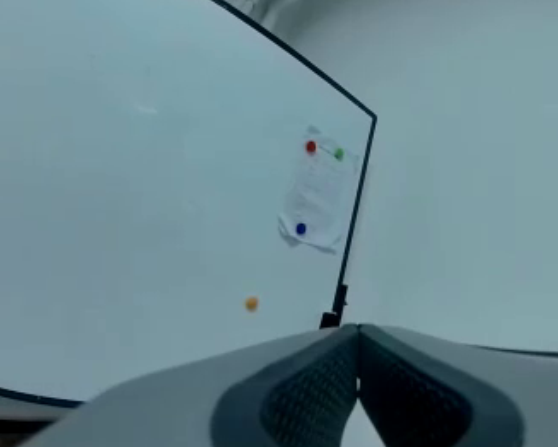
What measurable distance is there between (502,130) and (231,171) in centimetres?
88.1

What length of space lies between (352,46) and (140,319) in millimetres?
1581

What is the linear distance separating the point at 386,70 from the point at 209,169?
1.041 m

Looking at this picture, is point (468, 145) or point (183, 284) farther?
point (468, 145)

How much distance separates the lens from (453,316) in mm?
662

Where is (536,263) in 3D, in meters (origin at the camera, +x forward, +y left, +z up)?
(0.503, -0.721, -0.141)

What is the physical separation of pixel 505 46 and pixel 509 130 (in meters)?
0.428

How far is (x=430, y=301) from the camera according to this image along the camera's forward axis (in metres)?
0.724

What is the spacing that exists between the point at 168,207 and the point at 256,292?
0.270 m

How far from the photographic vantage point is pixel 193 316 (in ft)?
1.765

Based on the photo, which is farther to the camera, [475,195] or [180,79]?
[475,195]

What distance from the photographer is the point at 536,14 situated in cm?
51.9

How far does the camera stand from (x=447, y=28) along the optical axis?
834 millimetres

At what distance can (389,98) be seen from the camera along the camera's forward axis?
1.000 m

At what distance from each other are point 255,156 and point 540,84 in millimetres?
1020

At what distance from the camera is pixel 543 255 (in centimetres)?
49.1

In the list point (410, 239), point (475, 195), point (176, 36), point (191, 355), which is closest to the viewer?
point (176, 36)

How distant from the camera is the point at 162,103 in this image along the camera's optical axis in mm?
472

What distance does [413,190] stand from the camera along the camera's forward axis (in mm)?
841

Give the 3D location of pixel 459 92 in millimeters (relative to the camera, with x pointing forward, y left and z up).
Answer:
(761, -687, 517)

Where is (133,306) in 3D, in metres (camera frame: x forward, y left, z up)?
(0.476, 0.275, -0.155)

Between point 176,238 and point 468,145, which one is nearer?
point 176,238

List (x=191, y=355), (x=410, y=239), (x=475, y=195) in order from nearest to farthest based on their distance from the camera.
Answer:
(x=191, y=355) < (x=475, y=195) < (x=410, y=239)
